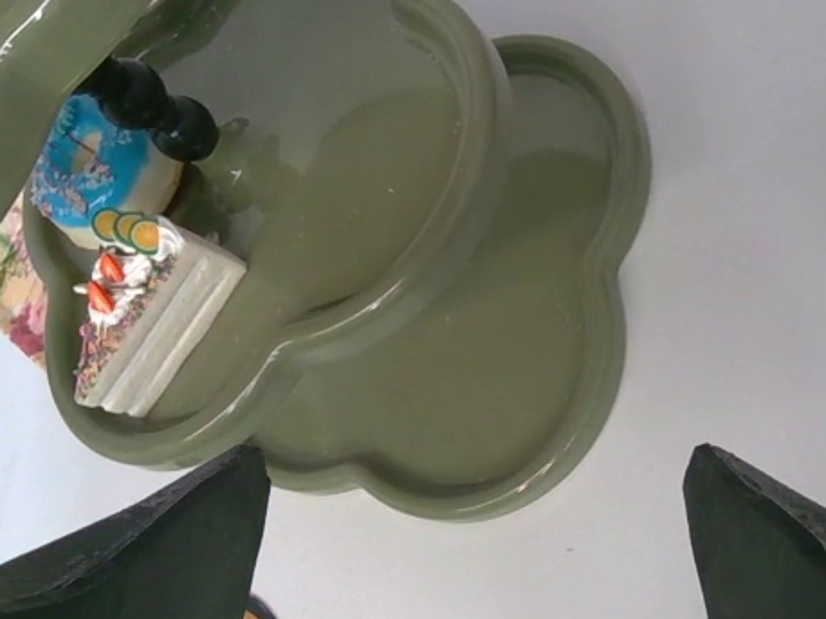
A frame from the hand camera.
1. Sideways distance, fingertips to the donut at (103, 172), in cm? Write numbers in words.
Fourteen centimetres left.
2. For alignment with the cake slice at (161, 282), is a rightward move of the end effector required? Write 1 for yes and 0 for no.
0
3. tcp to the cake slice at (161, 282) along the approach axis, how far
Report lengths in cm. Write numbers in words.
Eleven centimetres.
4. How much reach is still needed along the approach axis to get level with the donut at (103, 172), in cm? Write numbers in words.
Sixteen centimetres.
